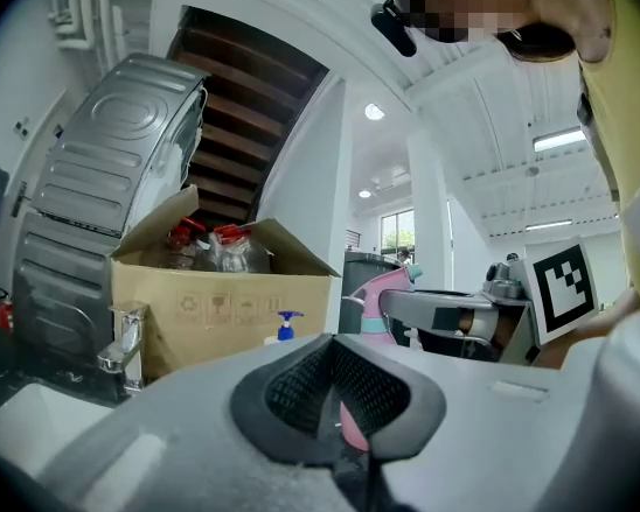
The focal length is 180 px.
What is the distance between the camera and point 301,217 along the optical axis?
110.4 cm

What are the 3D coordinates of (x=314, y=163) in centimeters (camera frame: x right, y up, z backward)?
(-4.0, 63.5, -112.5)

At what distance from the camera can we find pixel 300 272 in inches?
25.18

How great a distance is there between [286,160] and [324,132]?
0.727 meters

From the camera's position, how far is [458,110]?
1.174m

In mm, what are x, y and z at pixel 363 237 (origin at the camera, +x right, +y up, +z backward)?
(1614, 689, -6347)

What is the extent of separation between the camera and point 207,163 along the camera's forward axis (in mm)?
1459

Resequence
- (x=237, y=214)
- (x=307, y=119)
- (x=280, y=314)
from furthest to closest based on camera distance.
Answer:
(x=237, y=214)
(x=307, y=119)
(x=280, y=314)

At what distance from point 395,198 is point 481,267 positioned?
152.02 inches

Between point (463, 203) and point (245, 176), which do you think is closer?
point (245, 176)

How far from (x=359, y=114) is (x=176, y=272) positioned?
4761 millimetres

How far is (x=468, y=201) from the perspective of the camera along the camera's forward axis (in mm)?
2506

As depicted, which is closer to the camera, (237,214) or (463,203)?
(237,214)

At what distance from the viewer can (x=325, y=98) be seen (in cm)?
127.7

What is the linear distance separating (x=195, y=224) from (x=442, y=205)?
1560 millimetres

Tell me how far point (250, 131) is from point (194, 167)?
2.369 ft

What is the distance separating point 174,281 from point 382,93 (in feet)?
5.831

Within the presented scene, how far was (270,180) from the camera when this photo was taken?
2.141 m

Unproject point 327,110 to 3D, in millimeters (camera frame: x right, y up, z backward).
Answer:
(51, 1178, -1171)

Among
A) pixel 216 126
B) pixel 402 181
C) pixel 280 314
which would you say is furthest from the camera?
pixel 402 181

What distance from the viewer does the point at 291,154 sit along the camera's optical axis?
5.390ft

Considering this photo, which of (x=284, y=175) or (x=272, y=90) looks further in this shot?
(x=284, y=175)

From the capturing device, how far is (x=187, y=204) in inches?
17.33
